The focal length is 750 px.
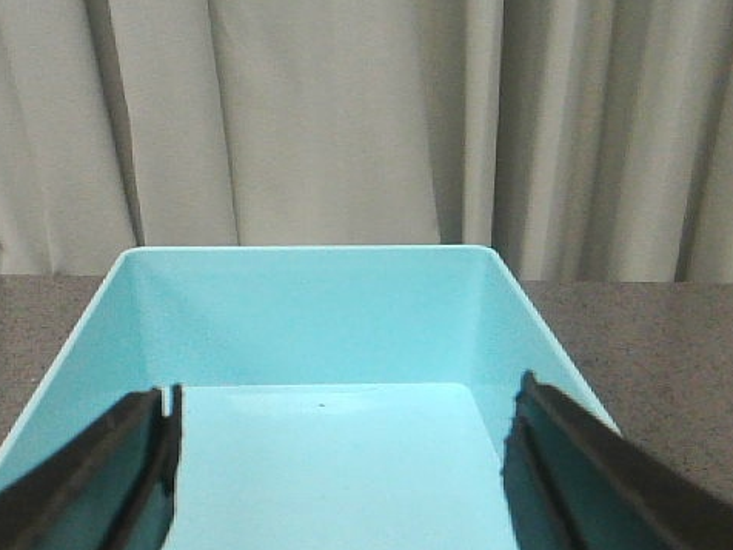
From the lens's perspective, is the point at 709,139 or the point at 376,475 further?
the point at 709,139

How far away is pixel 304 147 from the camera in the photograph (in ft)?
2.15

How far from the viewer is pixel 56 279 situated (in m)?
0.68

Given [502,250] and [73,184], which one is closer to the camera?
[73,184]

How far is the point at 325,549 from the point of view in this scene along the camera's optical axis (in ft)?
1.24

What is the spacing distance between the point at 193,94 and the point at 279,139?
0.275 ft

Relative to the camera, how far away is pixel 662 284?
2.315 feet

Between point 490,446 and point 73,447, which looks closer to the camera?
point 73,447

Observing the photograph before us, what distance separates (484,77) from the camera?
2.073ft

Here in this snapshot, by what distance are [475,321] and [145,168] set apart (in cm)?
31.4

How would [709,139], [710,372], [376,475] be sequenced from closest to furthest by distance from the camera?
[376,475]
[710,372]
[709,139]

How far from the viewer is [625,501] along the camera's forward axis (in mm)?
82

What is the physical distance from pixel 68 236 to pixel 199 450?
0.30 meters

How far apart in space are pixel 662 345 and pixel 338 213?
288 millimetres

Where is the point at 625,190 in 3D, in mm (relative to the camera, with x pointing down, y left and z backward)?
(-78, -238, -704)

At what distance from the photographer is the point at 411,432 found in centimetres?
47.2

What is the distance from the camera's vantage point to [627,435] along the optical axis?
48.2cm

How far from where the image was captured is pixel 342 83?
2.060 feet

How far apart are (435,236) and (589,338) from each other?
0.537 feet

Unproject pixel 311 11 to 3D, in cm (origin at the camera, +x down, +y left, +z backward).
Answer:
(-21.4, 4.4, -60.9)

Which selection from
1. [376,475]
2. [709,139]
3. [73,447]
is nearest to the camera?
[73,447]

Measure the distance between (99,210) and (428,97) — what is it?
0.30 m

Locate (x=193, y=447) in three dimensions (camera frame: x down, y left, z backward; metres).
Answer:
(0.103, 0.104, -0.453)
